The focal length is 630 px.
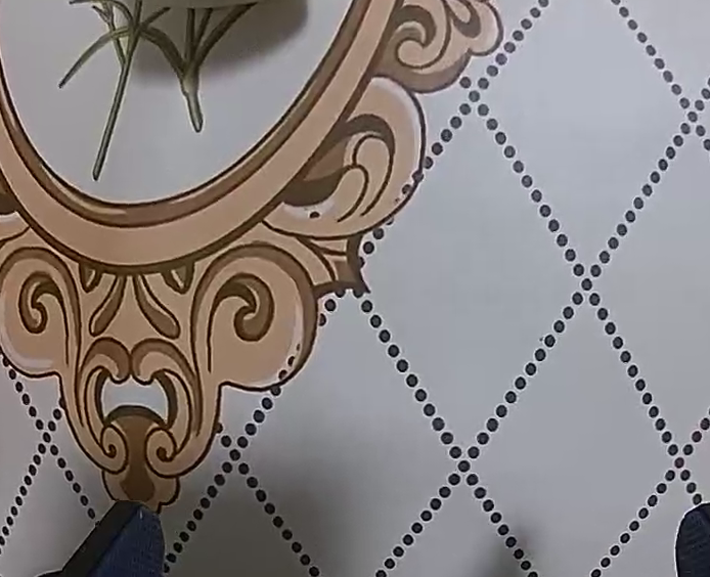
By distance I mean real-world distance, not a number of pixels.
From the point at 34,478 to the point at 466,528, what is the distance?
14.8 cm

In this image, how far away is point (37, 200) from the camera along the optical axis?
193 mm

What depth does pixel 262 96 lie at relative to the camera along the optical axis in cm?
18.5

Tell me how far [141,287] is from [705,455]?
0.609 ft

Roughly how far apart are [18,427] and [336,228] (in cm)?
13.0

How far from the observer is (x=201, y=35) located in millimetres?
186

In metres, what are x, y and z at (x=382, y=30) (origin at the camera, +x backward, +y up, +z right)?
(-0.181, 0.079, 0.007)

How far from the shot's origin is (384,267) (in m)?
0.182

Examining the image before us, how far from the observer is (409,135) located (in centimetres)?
18.1

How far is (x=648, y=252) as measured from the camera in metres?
0.175

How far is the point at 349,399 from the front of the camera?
0.184 m

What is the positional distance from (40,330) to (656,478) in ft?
0.675

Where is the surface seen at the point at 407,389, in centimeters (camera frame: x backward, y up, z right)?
(-18.2, -2.9, 1.5)

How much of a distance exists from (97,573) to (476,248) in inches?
5.23

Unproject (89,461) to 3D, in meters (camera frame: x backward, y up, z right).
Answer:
(-0.192, -0.056, -0.090)

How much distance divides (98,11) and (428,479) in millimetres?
188

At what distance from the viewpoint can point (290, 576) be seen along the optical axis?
18.6cm

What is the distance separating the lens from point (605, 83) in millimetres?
175
